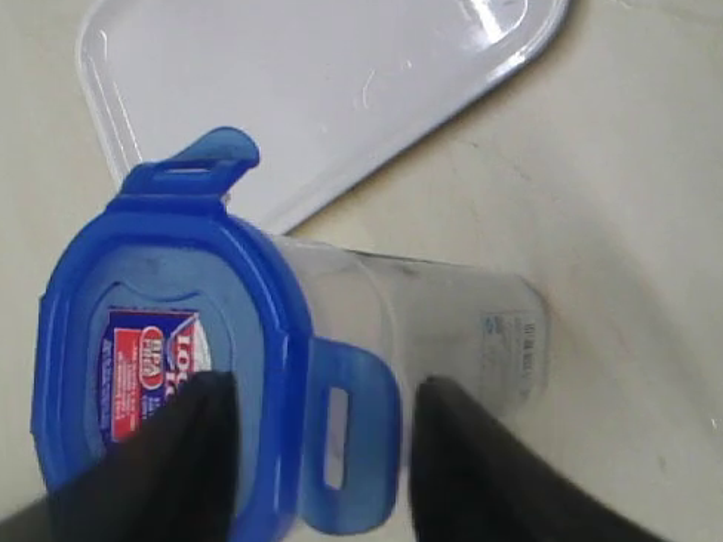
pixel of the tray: (x=332, y=65)
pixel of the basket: no basket visible
